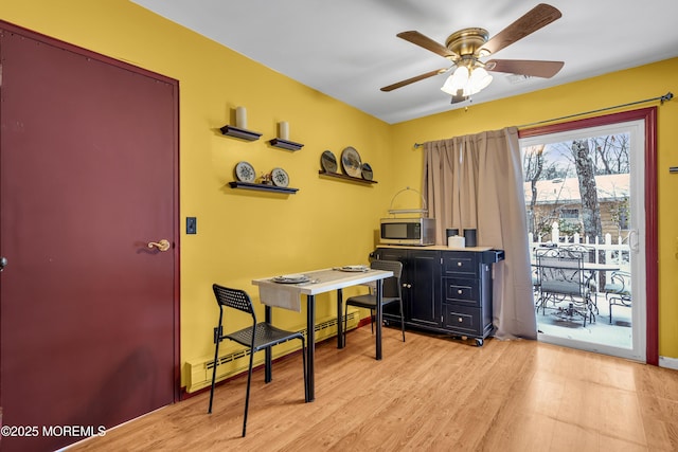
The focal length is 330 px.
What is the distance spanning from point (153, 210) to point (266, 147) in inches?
43.1

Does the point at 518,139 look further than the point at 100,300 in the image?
Yes

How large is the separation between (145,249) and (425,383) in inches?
85.0

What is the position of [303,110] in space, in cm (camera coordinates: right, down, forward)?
(-35, -112, 324)

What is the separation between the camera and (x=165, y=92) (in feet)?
7.23

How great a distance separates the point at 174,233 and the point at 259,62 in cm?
160

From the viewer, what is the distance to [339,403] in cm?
221

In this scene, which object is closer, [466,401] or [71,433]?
[71,433]

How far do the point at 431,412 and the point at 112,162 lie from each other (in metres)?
2.46

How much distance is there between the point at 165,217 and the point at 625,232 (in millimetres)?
3765

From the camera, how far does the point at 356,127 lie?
12.8ft

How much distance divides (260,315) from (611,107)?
3.56 m

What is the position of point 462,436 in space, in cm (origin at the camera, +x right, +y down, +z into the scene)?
(69, 118, 186)

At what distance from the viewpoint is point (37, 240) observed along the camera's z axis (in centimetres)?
169

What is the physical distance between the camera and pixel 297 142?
10.3ft

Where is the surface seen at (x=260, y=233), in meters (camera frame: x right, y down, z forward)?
(-0.67, 0.06, 2.81)

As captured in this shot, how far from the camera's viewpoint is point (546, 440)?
1809mm

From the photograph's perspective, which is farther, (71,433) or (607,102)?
(607,102)

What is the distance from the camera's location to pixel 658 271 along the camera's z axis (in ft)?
9.03

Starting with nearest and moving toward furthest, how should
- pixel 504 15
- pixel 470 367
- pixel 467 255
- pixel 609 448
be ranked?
1. pixel 609 448
2. pixel 504 15
3. pixel 470 367
4. pixel 467 255

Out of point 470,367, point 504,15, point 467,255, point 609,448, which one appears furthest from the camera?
point 467,255

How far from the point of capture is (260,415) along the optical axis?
81.4 inches

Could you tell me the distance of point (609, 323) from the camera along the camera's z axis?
3180 mm
